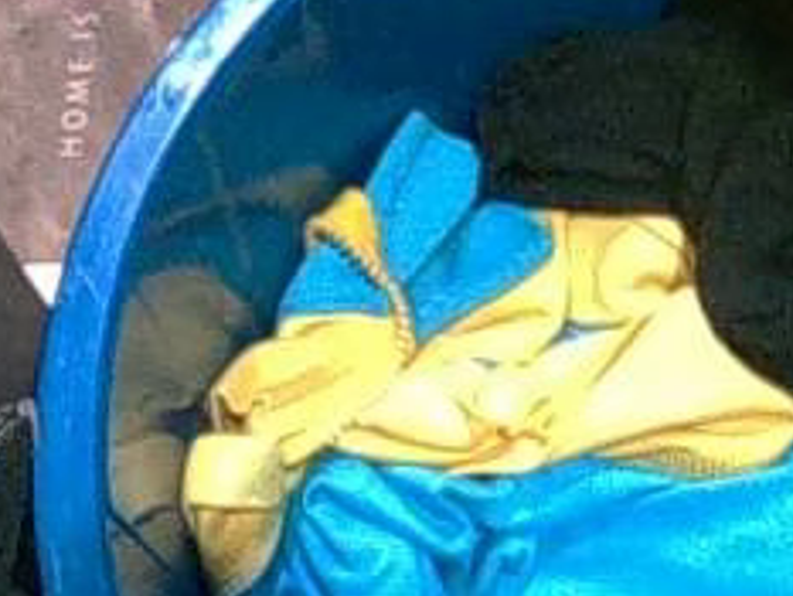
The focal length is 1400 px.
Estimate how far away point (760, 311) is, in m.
0.346
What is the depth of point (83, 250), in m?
0.288
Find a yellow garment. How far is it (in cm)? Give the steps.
Pixel: (597, 359)
Endpoints: (210, 413), (695, 293)
Size in pixels = √((695 - 210)² + (413 - 293)²) = 500 px
True size ≈ 12.7 cm
Distance = focal length × true size / size in pixels = 1400 × 12.7 / 500 = 35.6 cm
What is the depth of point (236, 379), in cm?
36.0
